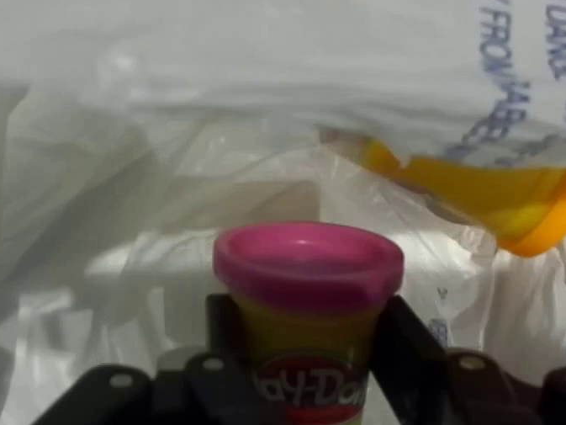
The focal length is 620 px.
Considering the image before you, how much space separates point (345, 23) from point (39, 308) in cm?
16.2

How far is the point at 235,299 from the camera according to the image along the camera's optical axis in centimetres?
15.8

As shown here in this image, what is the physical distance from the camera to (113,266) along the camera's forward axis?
0.696 feet

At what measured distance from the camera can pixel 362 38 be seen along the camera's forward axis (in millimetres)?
103

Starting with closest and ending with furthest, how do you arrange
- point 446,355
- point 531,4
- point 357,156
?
point 531,4, point 446,355, point 357,156

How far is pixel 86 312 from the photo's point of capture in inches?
8.44

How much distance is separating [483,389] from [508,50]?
0.198ft

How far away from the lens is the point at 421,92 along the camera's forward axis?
0.102 metres

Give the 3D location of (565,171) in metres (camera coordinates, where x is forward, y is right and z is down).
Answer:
(0.170, 0.071, -0.010)

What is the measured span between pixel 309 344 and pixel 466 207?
61 millimetres

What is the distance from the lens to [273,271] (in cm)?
15.3

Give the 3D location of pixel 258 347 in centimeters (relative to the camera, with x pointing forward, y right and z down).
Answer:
(15.6, -0.6, 3.4)

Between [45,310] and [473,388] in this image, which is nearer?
[473,388]

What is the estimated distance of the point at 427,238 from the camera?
214 millimetres

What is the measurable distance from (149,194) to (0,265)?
0.204ft

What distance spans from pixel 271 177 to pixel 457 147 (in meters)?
0.102

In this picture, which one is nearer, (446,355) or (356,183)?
(446,355)

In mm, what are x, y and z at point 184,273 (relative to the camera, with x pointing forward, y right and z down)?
(213, -35, 21)

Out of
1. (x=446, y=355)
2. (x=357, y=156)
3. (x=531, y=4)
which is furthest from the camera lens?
(x=357, y=156)

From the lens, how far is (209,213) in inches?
8.30

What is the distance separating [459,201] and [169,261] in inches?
3.78

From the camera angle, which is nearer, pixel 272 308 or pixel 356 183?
pixel 272 308

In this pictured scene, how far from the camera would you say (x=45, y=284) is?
21.3 cm
